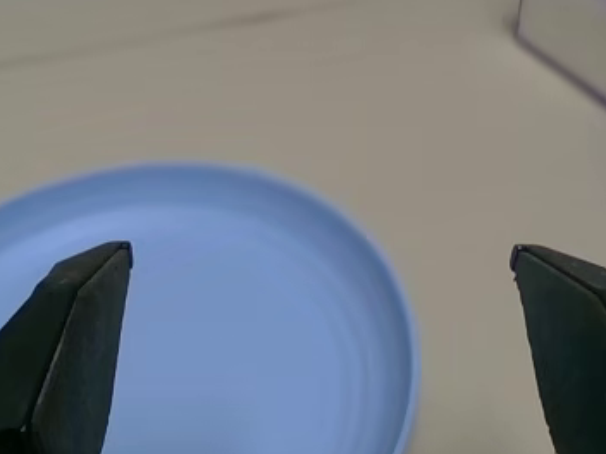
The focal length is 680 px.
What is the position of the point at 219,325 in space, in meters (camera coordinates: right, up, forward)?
(-0.030, -0.035, 0.241)

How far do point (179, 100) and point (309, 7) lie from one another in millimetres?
142

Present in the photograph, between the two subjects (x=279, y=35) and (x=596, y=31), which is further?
(x=279, y=35)

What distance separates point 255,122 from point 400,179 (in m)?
0.09

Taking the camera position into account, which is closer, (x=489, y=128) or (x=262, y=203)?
(x=262, y=203)

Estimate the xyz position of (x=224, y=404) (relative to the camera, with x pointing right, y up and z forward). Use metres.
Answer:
(-0.025, -0.056, 0.217)

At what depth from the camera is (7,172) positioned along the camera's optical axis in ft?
1.10

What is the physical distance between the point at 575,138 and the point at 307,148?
0.13 meters

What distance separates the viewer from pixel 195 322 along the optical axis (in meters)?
0.24

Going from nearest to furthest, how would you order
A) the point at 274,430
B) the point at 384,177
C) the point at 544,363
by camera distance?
the point at 544,363 < the point at 274,430 < the point at 384,177

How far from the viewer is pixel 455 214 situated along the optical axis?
28.9 centimetres

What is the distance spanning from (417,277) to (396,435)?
83mm

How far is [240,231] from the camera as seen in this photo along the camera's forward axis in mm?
271

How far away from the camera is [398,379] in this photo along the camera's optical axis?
20.7 cm

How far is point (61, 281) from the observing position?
0.10 meters

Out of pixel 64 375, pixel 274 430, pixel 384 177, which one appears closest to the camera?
pixel 64 375

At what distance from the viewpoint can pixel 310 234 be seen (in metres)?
0.26

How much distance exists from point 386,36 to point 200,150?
0.16 m

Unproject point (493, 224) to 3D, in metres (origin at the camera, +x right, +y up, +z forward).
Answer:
(0.077, 0.002, 0.282)

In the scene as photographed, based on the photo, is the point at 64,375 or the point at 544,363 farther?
the point at 544,363

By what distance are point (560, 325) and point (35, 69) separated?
0.41m

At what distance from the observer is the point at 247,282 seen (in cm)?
25.3

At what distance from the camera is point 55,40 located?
464mm
